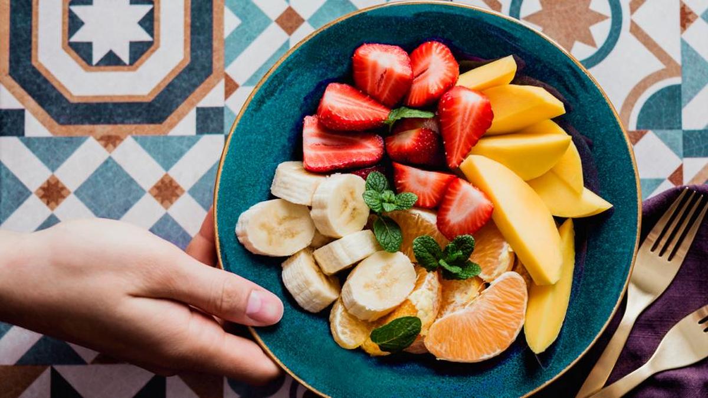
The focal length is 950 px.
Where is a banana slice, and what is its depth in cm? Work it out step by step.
Pixel: (275, 228)
Edges: (236, 230), (314, 227)
Apparent size = sqrt((314 - 236)^2 + (230 - 227)^2) = 78 px
Physical size ≈ 4.1 cm
Depth = focal length * physical size / apparent size = 950 * 4.1 / 78 = 49.9 cm
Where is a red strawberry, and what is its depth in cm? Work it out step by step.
Pixel: (337, 148)
Edges: (302, 144), (383, 153)
Apparent size = sqrt((383 - 302)^2 + (153 - 144)^2) = 81 px
Physical size ≈ 4.3 cm
Depth = focal length * physical size / apparent size = 950 * 4.3 / 81 = 50.4 cm
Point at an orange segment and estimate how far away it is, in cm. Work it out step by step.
Pixel: (481, 323)
Edges: (436, 357), (526, 290)
Apparent size = sqrt((526 - 436)^2 + (357 - 290)^2) = 112 px
Physical size ≈ 5.8 cm
Depth = focal length * physical size / apparent size = 950 * 5.8 / 112 = 49.2 cm
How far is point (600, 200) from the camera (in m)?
0.501
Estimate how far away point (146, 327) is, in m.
0.484
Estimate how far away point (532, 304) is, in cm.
50.6
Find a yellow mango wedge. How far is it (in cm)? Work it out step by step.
Pixel: (551, 297)
Edges: (534, 351), (572, 219)
Apparent size = sqrt((572 - 534)^2 + (351 - 219)^2) = 137 px
Physical size ≈ 7.3 cm
Depth = focal length * physical size / apparent size = 950 * 7.3 / 137 = 50.6 cm
